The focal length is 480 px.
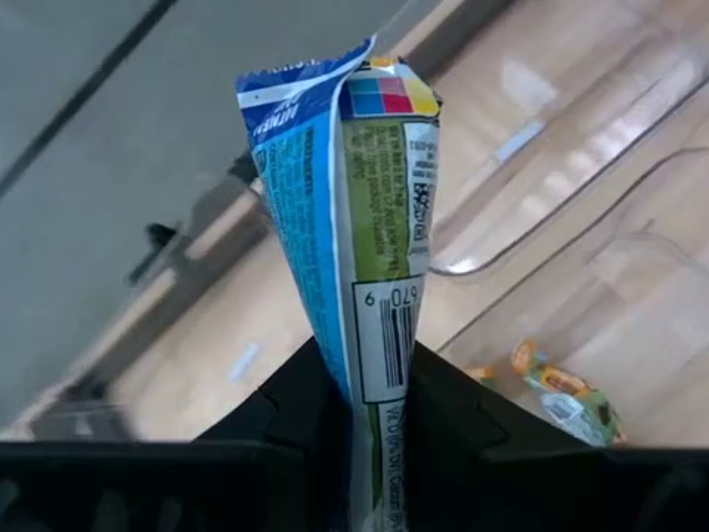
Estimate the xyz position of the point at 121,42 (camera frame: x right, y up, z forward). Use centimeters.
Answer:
(-85.1, 81.9, 168.5)

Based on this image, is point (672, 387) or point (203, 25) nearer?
point (672, 387)

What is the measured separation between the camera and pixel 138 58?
1.646 metres

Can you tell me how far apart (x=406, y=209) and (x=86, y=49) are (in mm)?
2105

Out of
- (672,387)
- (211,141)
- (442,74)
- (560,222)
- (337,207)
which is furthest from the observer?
(211,141)

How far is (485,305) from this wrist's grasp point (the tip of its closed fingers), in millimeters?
261

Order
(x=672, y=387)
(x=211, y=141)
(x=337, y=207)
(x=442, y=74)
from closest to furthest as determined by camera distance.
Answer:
(x=337, y=207) → (x=672, y=387) → (x=442, y=74) → (x=211, y=141)

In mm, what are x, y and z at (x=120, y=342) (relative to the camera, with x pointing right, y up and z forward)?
(-204, -66, 400)

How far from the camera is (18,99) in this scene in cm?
178.6

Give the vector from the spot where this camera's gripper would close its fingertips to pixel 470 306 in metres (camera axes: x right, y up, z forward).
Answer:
(0.082, -0.010, 0.247)

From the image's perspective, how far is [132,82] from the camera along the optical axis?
1.636 m

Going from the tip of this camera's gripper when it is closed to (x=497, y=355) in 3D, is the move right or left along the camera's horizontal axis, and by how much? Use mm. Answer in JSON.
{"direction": "right", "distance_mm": 98}

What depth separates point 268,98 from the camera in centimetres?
8.1

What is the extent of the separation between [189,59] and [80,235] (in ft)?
2.333

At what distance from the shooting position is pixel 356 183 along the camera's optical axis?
74 mm

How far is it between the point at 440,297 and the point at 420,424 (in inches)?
11.45

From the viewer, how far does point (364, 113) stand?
0.075m

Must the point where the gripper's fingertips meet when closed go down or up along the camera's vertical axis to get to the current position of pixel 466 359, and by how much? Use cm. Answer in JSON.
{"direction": "down", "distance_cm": 4.7}

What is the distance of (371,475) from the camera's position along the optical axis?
8.0 centimetres

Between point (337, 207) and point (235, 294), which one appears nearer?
point (337, 207)

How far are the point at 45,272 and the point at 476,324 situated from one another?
1716mm

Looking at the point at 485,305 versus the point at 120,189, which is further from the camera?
the point at 120,189

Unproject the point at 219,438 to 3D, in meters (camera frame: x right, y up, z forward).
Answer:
(-0.017, -0.022, 0.060)

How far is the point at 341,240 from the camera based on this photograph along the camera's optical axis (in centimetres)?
7.4

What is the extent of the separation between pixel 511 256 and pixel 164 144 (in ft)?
4.818

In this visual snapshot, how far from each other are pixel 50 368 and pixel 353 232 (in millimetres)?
1812

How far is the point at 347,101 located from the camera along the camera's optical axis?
75 mm
